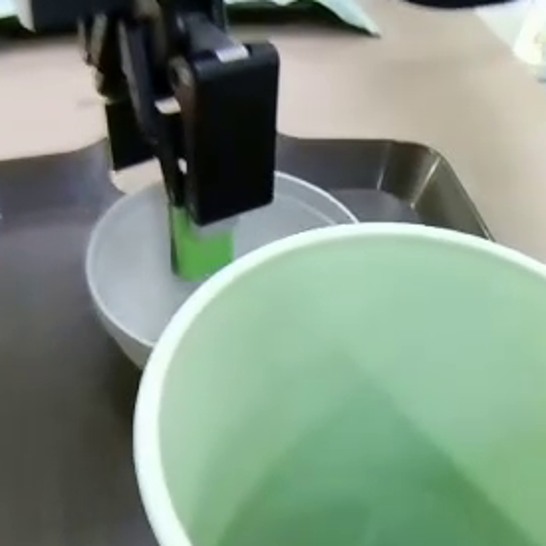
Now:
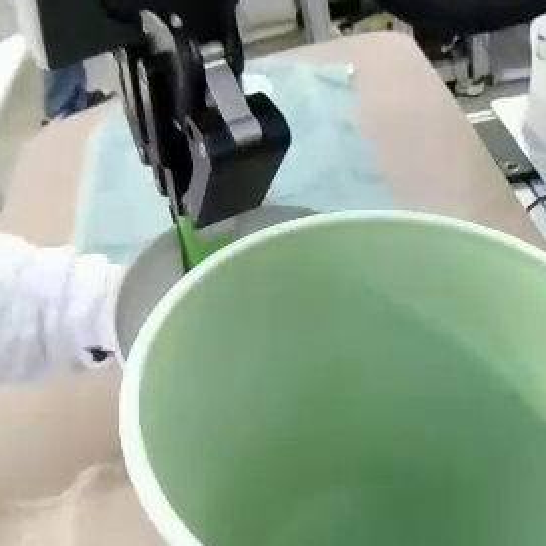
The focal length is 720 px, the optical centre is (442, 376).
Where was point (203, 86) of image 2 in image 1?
moved
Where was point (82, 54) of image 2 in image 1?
moved
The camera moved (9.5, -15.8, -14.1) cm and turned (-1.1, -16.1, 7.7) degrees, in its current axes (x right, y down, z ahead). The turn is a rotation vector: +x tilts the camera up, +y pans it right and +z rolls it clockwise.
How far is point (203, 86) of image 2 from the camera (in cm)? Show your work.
Match in image 1: it moved, so can't triangulate
Depth ≈ 20.0 cm
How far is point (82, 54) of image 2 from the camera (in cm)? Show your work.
Match in image 1: it moved, so can't triangulate
Depth ≈ 18.6 cm
